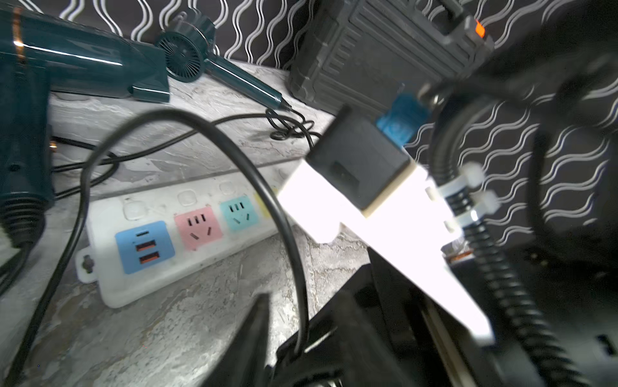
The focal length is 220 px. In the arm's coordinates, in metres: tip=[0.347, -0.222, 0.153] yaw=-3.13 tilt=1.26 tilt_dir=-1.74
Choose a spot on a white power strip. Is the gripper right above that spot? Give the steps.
White power strip: at (110, 282)
Spot straight below the gripper: (304, 305)
Gap right in the image ≈ -0.095 m
Gap up in the image ≈ 0.028 m
Image right, in the arm's axes = (cos(yaw), sin(yaw)) = (cos(-3.13), sin(-3.13)) = (-1.000, -0.012)
Image up, in the arm's axes = (-sin(yaw), cos(yaw)) = (0.012, -1.000)
Move = gap right × image right + gap up × image up = -0.095 × (-1.000, -0.012) + 0.028 × (0.012, -1.000) = (0.095, -0.027) m
Goal = tip + move = (0.347, -0.222) + (0.095, -0.027) = (0.442, -0.249) m
Length of the move = √(0.095² + (-0.027)²) = 0.099 m
Lined up (within 0.02 m)? 0.099 ≥ 0.02, so no
